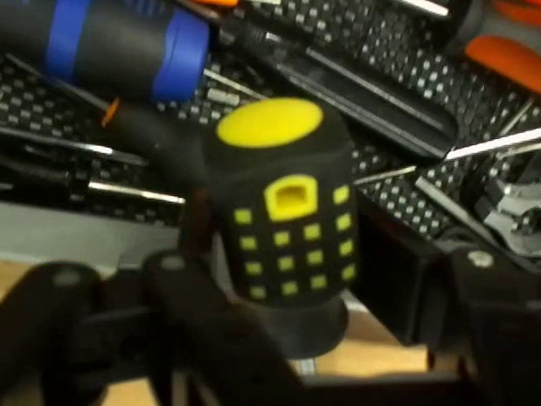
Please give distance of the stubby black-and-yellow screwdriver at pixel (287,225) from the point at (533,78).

16.3 centimeters

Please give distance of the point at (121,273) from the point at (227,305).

2.6 centimeters

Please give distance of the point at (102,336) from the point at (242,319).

2.4 centimeters

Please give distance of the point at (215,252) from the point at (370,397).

4.7 centimeters

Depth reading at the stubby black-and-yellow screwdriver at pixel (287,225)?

14.0 centimeters

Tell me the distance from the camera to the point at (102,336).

10.3 centimeters

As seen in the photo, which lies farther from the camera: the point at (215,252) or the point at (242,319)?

the point at (215,252)

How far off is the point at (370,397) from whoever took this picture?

9.3 centimeters

